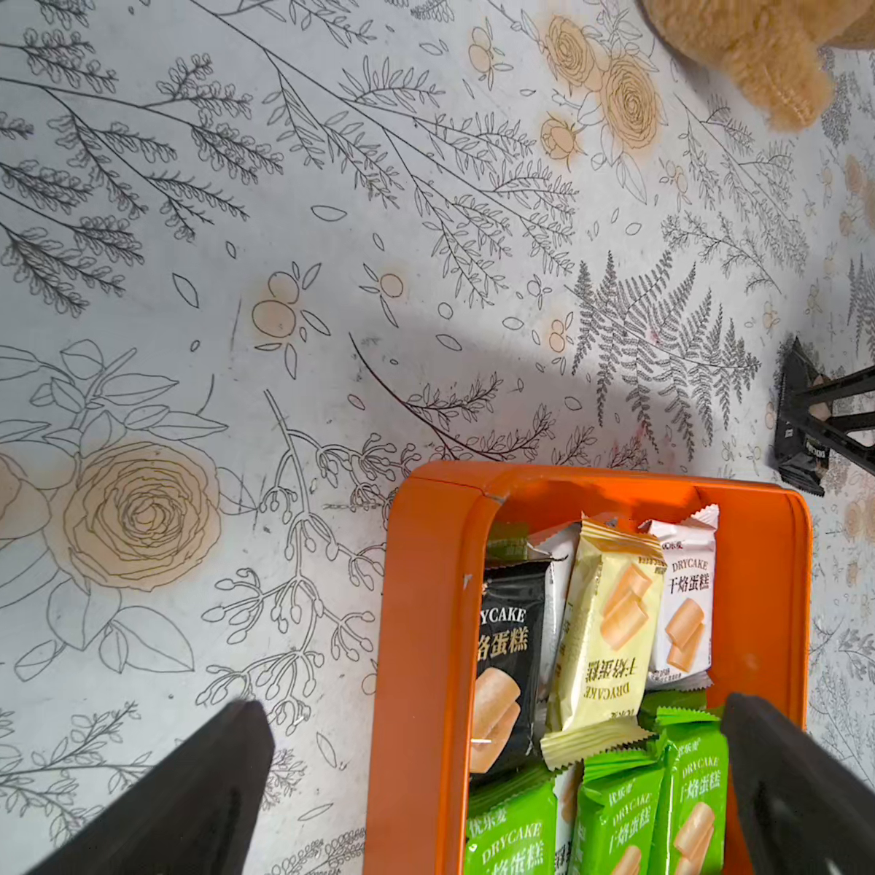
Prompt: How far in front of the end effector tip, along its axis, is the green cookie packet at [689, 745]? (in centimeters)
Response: The green cookie packet at [689, 745]: 7.6 cm.

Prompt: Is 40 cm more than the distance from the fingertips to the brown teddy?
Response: Yes.

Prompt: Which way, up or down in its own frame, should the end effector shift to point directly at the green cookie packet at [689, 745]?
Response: In the gripper's own frame, the vertical direction toward the green cookie packet at [689, 745] is down.

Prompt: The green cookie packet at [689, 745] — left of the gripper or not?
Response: No.

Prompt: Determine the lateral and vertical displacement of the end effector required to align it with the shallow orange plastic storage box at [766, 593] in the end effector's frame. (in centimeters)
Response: You'd move 13.9 cm to the right and 8.5 cm down.

